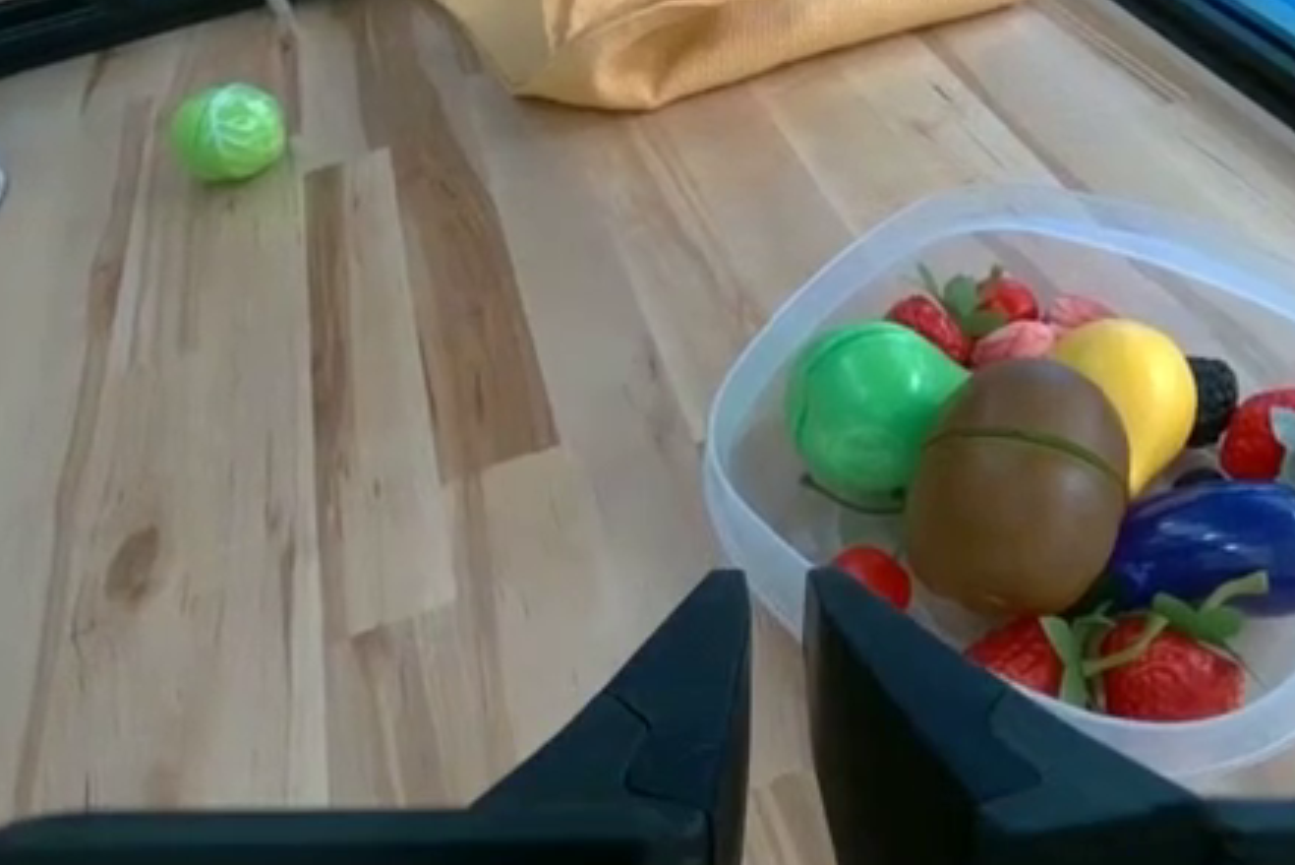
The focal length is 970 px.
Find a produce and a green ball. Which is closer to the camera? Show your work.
Produce: at (1016, 491), depth ≈ 22.0 cm
Green ball: at (228, 119), depth ≈ 46.8 cm
Compare the depths: 22.0 < 46.8
Closer: produce
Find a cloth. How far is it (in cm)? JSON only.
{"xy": [629, 10], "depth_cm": 44.9}
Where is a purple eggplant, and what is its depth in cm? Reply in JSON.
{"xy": [1205, 532], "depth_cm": 23.9}
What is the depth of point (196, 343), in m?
0.407
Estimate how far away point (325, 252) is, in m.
0.436
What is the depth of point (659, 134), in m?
0.456
